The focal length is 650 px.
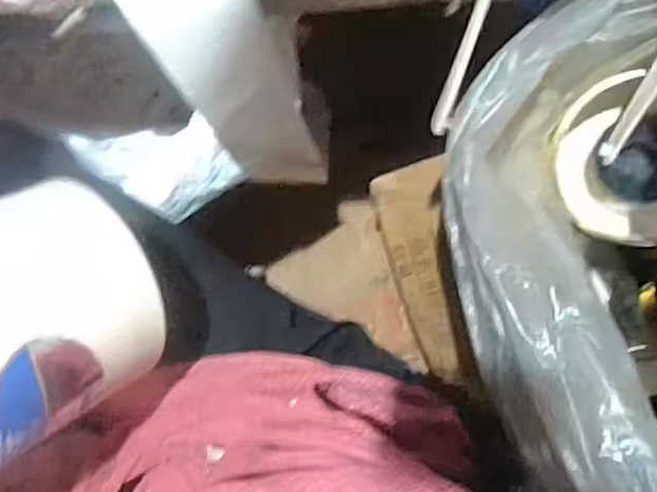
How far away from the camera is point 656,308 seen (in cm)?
57.3

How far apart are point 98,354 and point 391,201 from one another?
0.498 meters

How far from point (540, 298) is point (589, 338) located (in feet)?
0.134

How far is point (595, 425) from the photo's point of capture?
1.391ft

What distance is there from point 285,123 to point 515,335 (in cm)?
26.2

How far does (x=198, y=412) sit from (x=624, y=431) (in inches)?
10.62

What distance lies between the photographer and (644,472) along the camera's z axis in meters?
0.406

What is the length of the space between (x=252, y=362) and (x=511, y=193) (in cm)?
23.9

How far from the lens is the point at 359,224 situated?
92.7 cm

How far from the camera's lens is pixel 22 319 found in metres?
0.304

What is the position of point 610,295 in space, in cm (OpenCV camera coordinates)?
(26.3, 4.5, 63.6)

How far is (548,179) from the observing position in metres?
0.541

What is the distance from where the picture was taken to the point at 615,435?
0.419 m

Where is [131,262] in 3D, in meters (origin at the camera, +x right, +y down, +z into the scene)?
(-0.109, 0.009, 0.352)

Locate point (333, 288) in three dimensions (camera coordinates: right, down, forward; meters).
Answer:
(0.004, 0.059, 0.920)

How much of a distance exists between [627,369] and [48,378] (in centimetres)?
35.6

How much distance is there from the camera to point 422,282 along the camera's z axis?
0.780 meters

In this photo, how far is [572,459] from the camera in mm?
436
